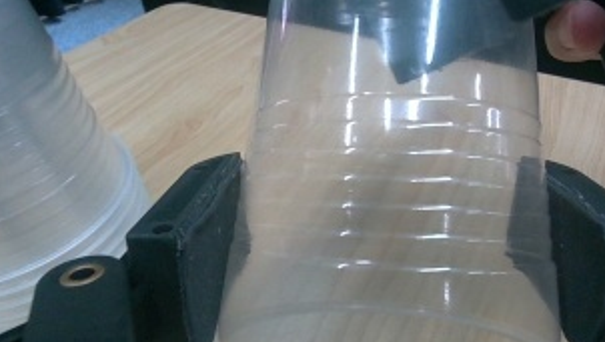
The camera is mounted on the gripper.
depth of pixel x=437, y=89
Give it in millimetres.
approximately 75 mm

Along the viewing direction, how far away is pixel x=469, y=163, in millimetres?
approximately 73 mm

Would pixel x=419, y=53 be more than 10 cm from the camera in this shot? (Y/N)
N

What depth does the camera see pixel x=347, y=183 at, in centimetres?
approximately 7.6 cm

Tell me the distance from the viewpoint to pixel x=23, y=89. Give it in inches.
approximately 4.3 in

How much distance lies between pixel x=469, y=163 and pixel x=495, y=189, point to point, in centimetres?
approximately 0.6 cm

